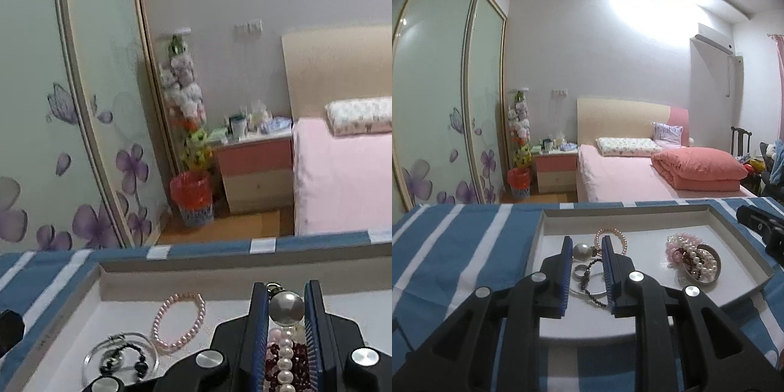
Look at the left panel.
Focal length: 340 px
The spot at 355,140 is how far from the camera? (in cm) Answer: Approximately 150 cm
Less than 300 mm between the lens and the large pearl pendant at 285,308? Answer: Yep
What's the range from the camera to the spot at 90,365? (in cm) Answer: Approximately 26 cm
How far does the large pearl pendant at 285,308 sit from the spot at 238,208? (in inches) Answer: Approximately 78 in
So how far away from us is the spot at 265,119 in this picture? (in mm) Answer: Approximately 2022 mm
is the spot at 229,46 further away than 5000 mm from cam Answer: Nope
